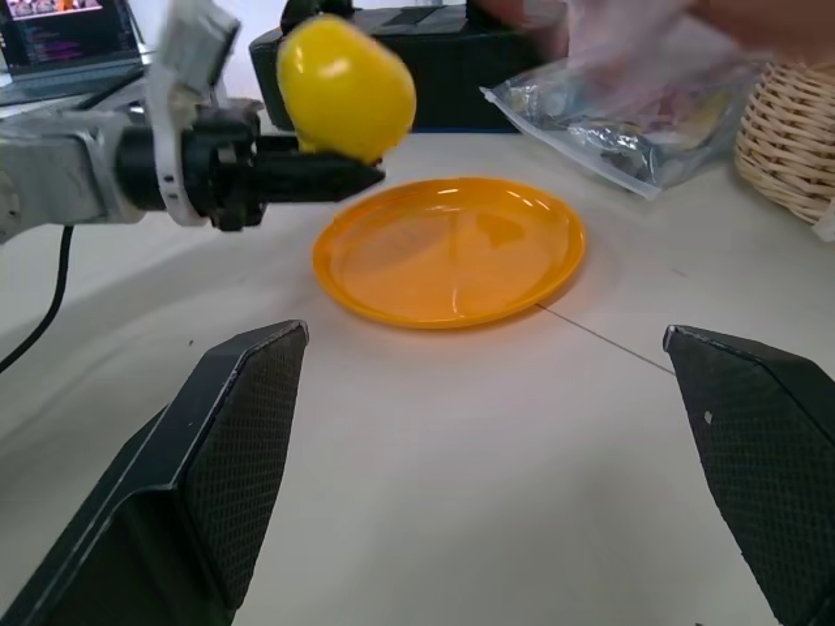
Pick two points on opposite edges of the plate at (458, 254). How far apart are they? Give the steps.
Physical size ≈ 19.4 cm
Opposite edges: (312, 254), (583, 254)
Size in pixels = 583 - 312 = 271 px
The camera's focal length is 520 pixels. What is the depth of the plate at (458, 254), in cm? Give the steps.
Depth = focal length × physical size / size in pixels = 520 × 19.4 / 271 = 37.2 cm
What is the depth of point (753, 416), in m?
0.075
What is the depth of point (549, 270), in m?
0.350
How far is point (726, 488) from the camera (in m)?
0.082
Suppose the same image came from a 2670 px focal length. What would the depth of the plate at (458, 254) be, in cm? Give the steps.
Depth = focal length × physical size / size in pixels = 2670 × 19.4 / 271 = 191.1 cm
